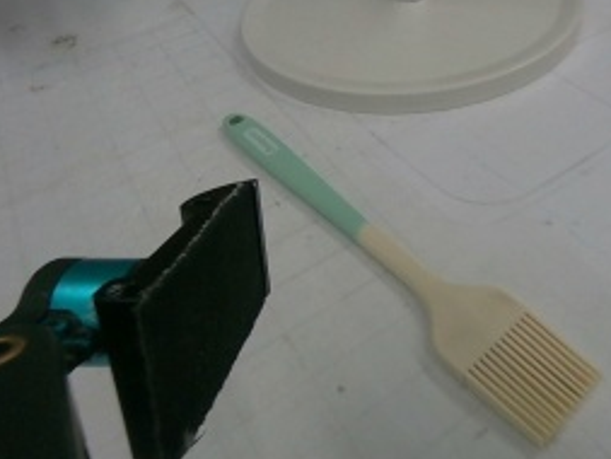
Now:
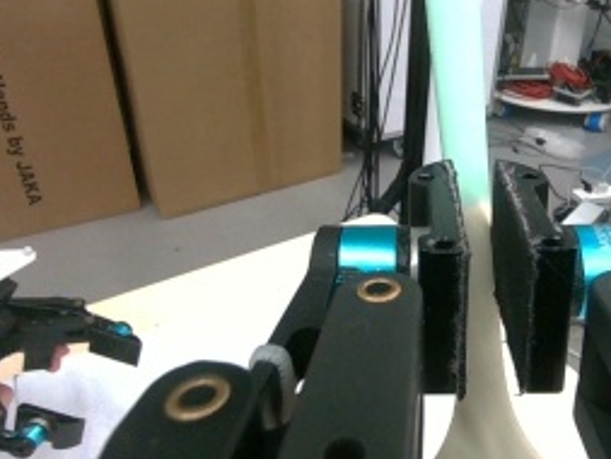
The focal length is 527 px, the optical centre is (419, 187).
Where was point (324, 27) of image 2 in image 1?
out of view
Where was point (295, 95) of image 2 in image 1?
out of view
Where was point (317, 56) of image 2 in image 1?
out of view
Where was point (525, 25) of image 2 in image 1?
out of view
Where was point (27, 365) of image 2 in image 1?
out of view
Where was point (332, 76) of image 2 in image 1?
out of view
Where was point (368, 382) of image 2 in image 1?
on the gripper
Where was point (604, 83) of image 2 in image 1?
out of view
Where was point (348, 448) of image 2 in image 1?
on the gripper
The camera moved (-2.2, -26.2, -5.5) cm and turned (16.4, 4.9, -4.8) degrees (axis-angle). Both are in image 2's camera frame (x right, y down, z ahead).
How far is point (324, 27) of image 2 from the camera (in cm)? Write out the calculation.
Same point in image 1: out of view, so can't triangulate
Depth: about 199.7 cm
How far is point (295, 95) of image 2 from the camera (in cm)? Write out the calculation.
Same point in image 1: out of view, so can't triangulate
Depth: about 203.3 cm
